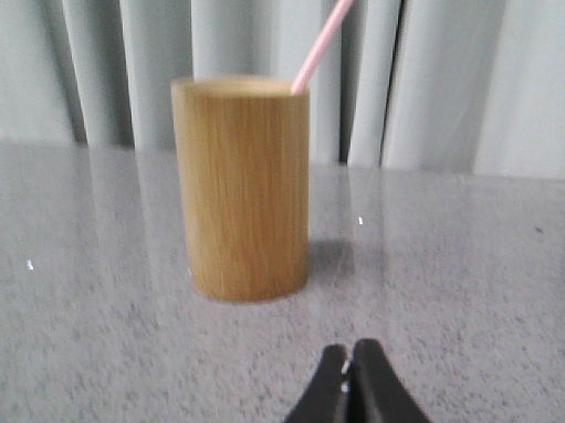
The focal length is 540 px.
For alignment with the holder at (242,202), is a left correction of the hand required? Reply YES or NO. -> YES
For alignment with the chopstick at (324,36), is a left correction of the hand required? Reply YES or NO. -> YES
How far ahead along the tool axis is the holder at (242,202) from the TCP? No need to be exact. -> approx. 21 centimeters
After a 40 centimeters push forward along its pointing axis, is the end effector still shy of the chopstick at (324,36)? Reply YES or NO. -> NO
